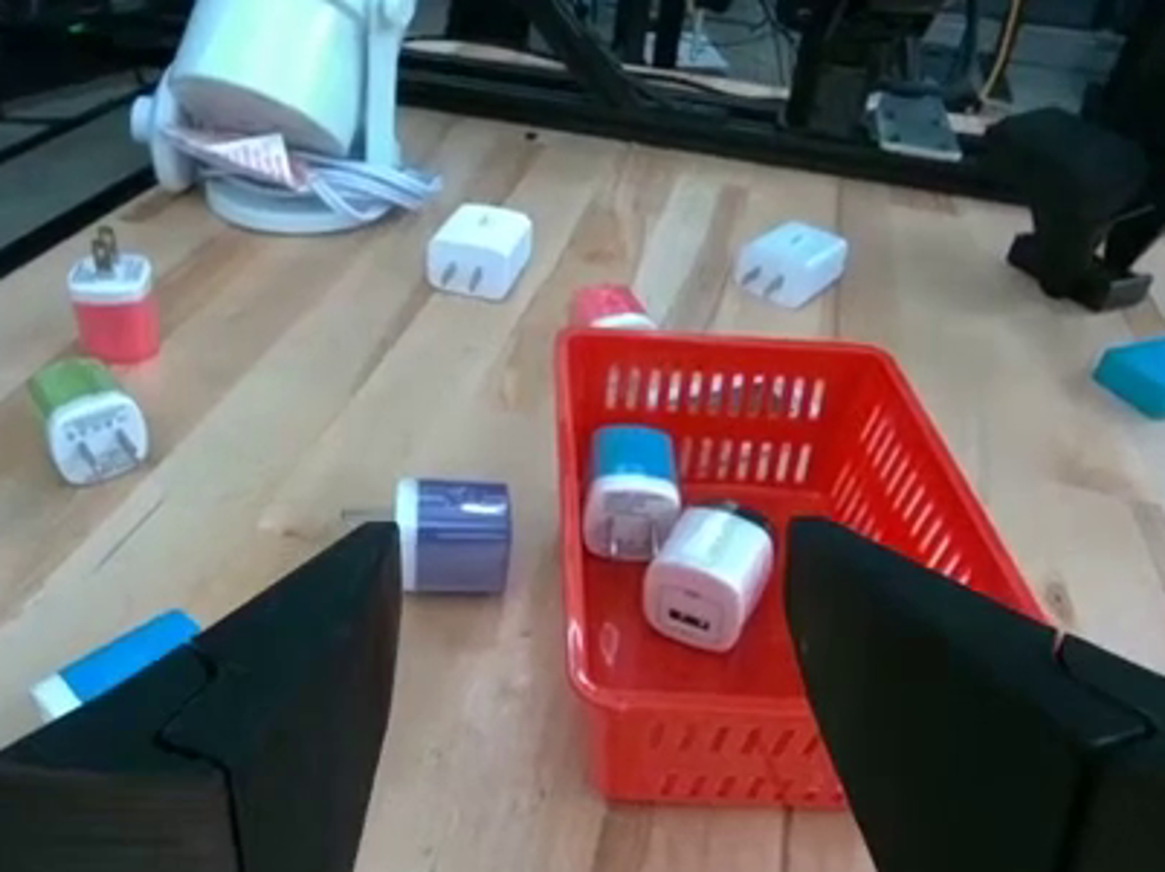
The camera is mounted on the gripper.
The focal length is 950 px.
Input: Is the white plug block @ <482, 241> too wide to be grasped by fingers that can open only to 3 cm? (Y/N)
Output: Y
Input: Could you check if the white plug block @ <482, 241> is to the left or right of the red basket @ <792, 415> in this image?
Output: left
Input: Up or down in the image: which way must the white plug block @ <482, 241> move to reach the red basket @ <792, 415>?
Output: down
